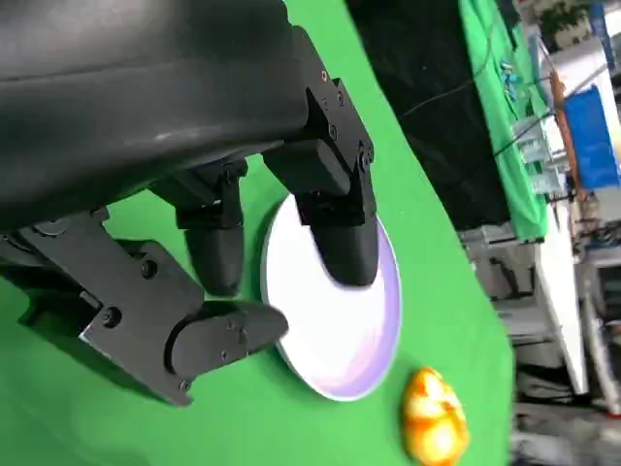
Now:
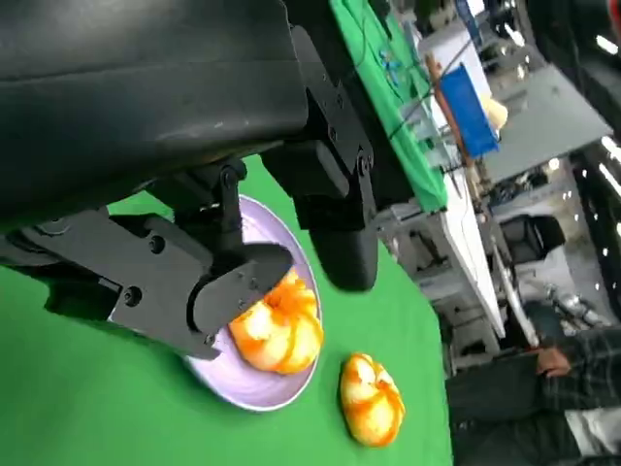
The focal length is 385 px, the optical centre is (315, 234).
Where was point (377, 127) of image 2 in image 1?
[486, 143]
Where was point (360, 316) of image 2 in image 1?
[435, 331]
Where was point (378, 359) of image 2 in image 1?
[447, 380]
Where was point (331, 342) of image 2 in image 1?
[402, 350]
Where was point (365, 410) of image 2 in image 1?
[427, 427]
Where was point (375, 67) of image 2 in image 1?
[494, 79]
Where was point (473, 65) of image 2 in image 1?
[606, 89]
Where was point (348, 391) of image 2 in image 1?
[412, 403]
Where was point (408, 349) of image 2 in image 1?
[477, 378]
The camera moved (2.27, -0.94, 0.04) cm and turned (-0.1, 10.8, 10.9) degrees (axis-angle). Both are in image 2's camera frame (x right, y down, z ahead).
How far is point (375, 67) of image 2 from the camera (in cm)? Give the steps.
In image 1: (494, 79)
Lens distortion: small
Without the rotation = (494, 79) rotated by (0.1, -10.8, -10.9) degrees = (383, 65)
Disparity in x = 383 - 375 = 8 px, too small to triangulate
Estimated depth ~ 92.0 cm
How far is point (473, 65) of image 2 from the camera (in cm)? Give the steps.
In image 1: (606, 89)
Lens distortion: small
Without the rotation = (606, 89) rotated by (0.1, -10.8, -10.9) degrees = (478, 63)
Disparity in x = 478 - 473 = 5 px, too small to triangulate
Estimated depth ~ 194.9 cm
